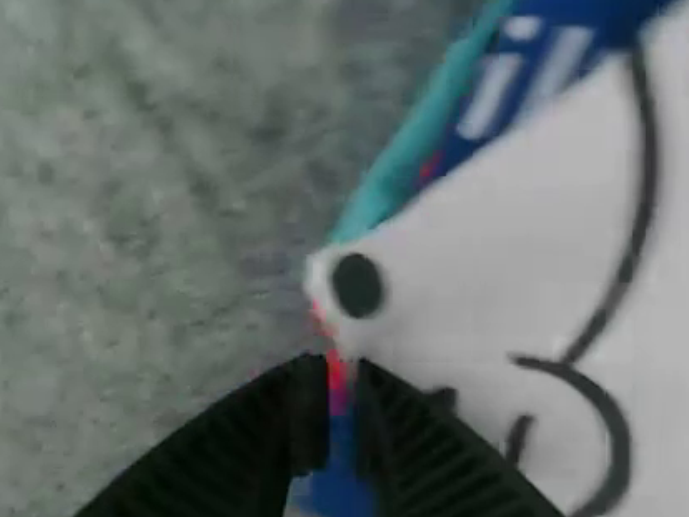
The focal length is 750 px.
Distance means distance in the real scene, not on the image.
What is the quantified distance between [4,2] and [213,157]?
0.156 feet

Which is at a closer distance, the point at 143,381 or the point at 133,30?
the point at 133,30

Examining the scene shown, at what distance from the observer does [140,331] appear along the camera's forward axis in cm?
18.6

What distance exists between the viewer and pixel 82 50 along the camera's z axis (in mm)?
149

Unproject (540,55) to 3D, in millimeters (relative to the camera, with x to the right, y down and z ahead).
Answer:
(25, -26, 94)

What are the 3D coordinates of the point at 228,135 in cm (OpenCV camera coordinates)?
(-2.3, -2.5, 15.4)

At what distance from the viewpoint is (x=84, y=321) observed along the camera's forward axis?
0.187 metres

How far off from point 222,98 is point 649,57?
0.087 m

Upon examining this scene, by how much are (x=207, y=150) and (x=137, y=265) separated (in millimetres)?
36

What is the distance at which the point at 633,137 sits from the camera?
9.1cm

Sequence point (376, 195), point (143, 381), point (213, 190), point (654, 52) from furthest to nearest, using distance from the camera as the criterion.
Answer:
point (143, 381) > point (213, 190) > point (376, 195) > point (654, 52)

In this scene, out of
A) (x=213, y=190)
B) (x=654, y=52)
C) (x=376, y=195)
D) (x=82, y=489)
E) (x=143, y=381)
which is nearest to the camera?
(x=654, y=52)

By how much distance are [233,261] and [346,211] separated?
0.098 feet

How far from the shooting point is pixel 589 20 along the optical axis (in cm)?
9.1

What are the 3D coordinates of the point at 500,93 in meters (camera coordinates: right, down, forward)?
(0.020, -0.021, 0.097)

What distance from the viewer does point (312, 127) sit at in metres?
0.150

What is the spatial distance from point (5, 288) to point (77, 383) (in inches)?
1.23

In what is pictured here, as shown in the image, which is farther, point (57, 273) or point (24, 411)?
point (24, 411)

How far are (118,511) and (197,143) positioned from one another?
84mm

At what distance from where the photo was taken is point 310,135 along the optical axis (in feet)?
0.496

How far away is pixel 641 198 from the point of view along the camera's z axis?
94 mm

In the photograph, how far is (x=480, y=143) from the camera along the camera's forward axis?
100mm

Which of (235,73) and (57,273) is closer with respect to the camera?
(235,73)
